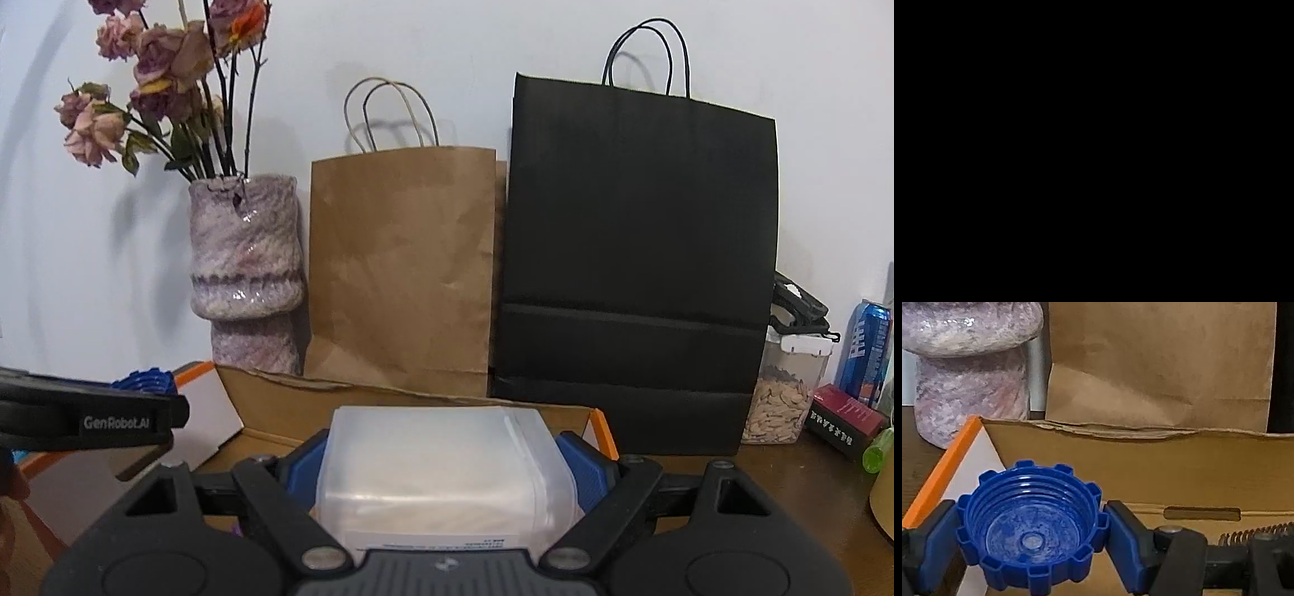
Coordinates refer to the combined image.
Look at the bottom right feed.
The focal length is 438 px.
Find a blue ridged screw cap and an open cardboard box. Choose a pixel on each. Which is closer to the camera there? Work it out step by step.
Blue ridged screw cap: at (1030, 527), depth: about 14.5 cm
Open cardboard box: at (1183, 474), depth: about 28.6 cm
Compare the depths: 14.5 < 28.6
Closer to the camera: blue ridged screw cap
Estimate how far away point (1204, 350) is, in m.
0.348
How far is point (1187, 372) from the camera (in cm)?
35.8
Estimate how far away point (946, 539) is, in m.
0.126
